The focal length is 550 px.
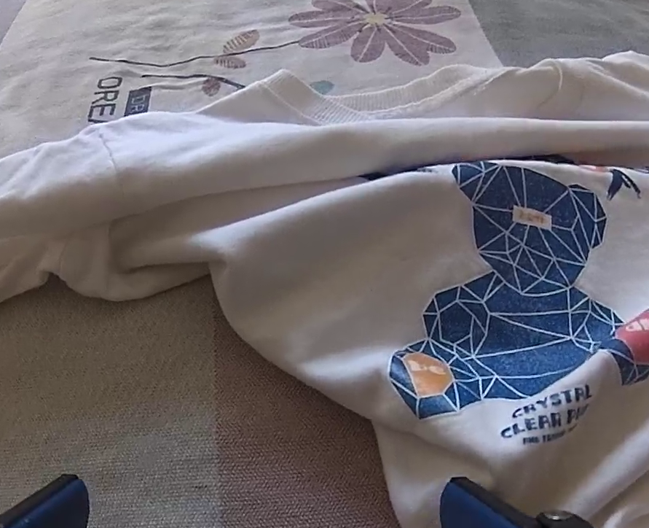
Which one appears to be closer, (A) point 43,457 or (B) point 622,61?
(A) point 43,457

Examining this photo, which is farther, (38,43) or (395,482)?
(38,43)

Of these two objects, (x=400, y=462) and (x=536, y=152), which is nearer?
(x=400, y=462)

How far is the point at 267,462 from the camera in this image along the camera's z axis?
7.18 inches

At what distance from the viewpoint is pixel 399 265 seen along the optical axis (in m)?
0.197

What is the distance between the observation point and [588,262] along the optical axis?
0.199m

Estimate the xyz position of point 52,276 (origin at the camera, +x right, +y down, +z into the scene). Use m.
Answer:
(-0.122, 0.003, 0.223)

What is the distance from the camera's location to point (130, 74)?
309mm

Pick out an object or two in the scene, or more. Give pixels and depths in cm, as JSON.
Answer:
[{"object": "white long-sleeve shirt", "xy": [344, 211], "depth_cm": 19.8}, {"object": "bedspread", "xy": [126, 7], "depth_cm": 35.4}]

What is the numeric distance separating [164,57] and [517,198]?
231 mm

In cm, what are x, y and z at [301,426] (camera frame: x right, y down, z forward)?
(-0.8, 5.8, 18.9)

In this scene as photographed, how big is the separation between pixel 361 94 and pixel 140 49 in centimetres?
15.3

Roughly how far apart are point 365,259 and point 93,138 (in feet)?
0.416

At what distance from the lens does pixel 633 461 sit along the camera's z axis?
14.1cm

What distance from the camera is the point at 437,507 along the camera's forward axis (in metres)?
0.155

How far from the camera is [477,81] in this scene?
249 millimetres

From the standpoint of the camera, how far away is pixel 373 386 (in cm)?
17.0

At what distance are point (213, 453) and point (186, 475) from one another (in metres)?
0.012
